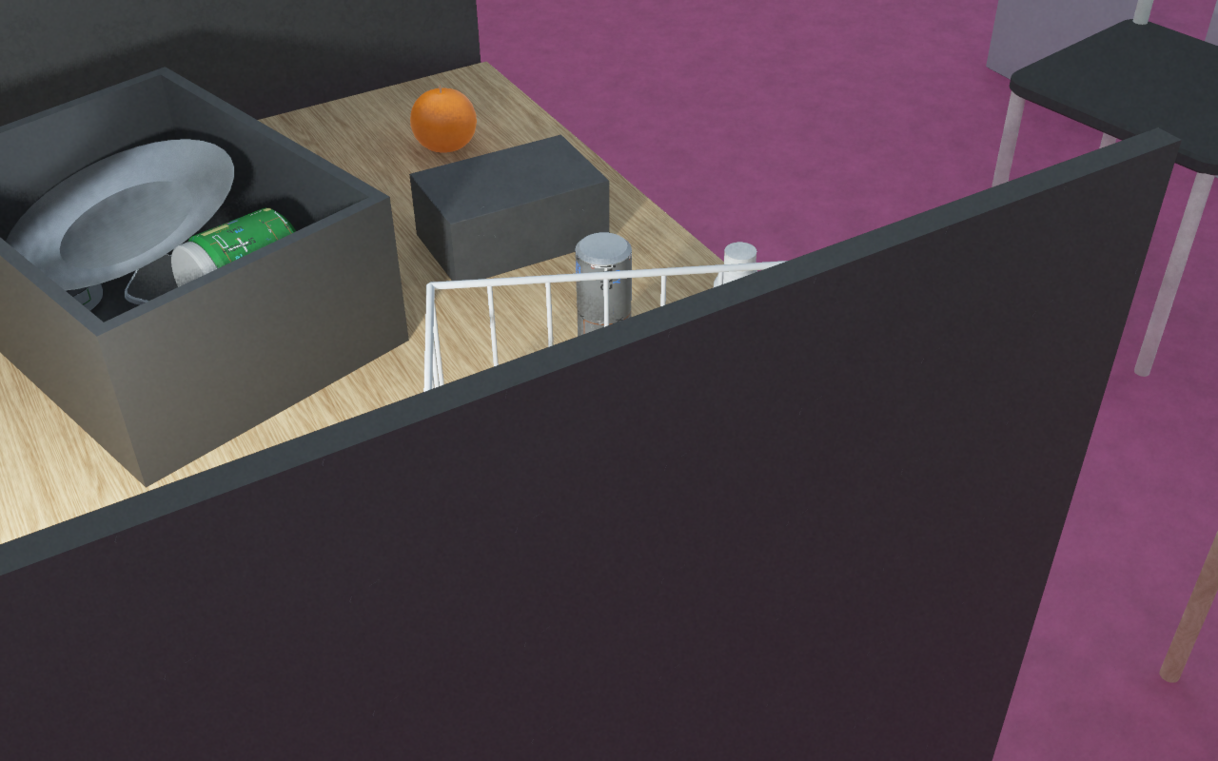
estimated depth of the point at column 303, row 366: 4.0 ft
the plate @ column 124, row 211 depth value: 4.4 ft
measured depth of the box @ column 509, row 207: 4.5 ft
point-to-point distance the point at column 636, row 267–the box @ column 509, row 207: 0.5 ft
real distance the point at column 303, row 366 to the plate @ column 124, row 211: 0.9 ft
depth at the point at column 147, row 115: 4.7 ft
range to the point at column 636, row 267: 4.7 ft
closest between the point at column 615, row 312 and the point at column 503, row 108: the point at column 615, row 312
